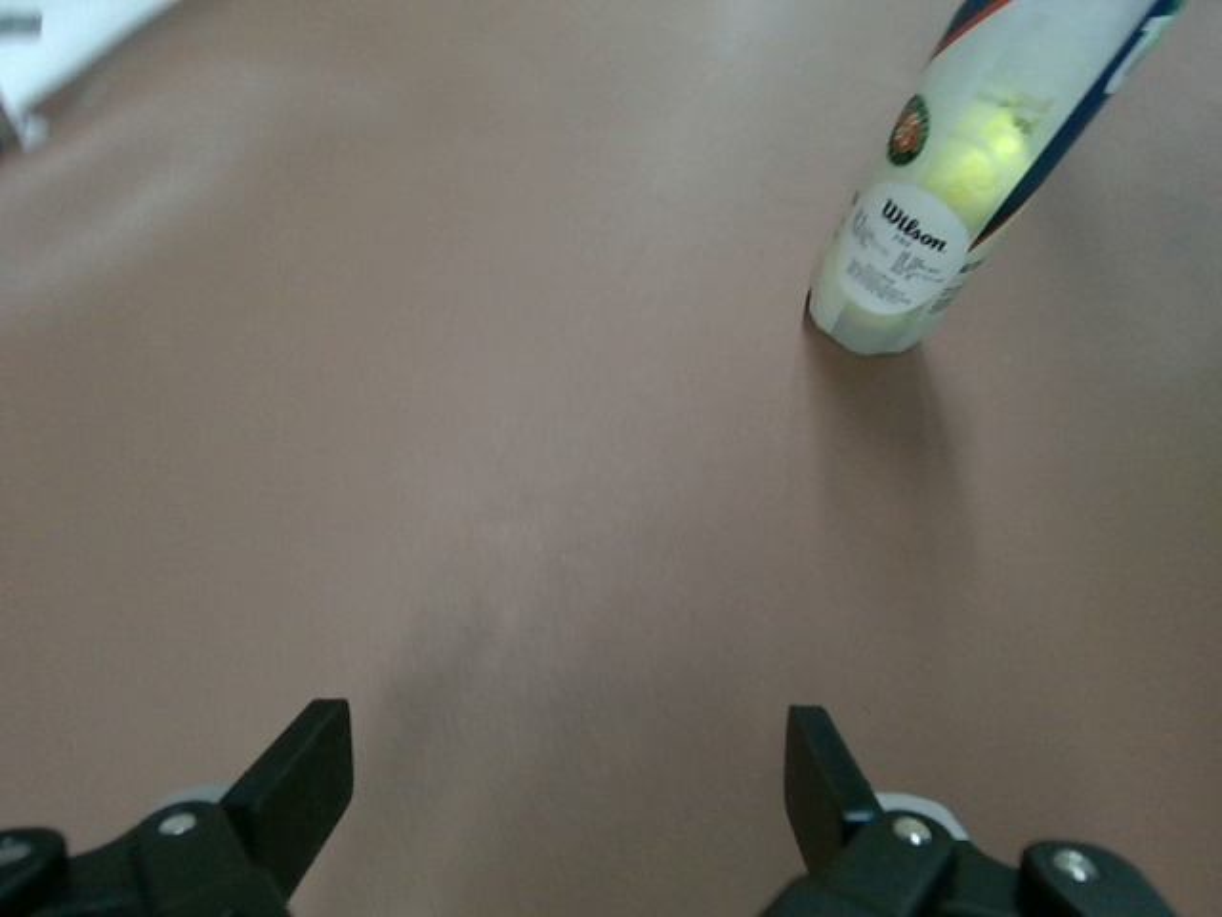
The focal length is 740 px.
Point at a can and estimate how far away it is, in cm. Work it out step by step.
Location: (913, 251)
Endpoints: (913, 95), (1036, 192)
Apparent size = √((1036 - 913)² + (192 - 95)²) = 157 px
Physical size ≈ 7.0 cm
Depth = focal length × physical size / apparent size = 740 × 7.0 / 157 = 33.0 cm
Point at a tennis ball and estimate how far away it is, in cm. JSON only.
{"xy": [974, 153], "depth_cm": 31.6}
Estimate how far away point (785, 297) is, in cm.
43.8
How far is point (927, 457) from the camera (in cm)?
39.0
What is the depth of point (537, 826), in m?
0.255
